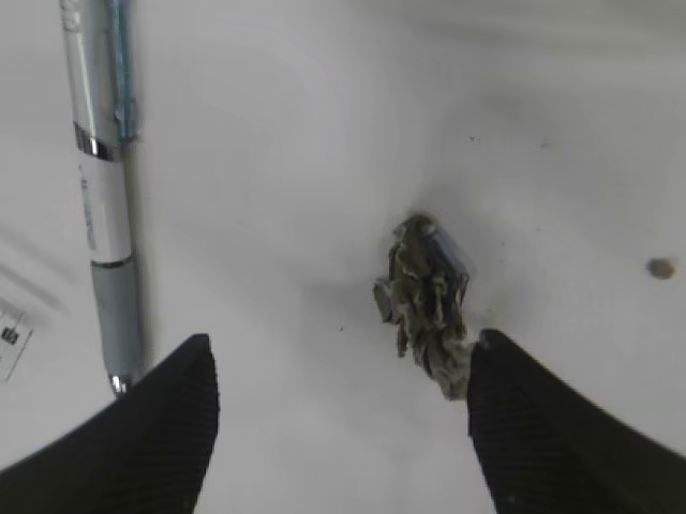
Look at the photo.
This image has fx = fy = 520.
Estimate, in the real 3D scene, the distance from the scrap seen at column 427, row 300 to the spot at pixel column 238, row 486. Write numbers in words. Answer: Eleven centimetres.
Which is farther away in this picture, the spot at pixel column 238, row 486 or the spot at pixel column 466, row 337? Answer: The spot at pixel column 238, row 486.
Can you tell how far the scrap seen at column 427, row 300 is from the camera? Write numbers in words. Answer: Fourteen centimetres.
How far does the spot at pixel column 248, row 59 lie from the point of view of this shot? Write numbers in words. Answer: Fourteen centimetres.
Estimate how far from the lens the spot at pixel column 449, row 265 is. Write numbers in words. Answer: Fourteen centimetres.
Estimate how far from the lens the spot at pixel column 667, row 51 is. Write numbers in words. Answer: Thirteen centimetres.
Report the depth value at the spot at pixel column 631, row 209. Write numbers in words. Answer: Fourteen centimetres.
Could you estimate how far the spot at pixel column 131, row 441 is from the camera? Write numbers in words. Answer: Eight centimetres.
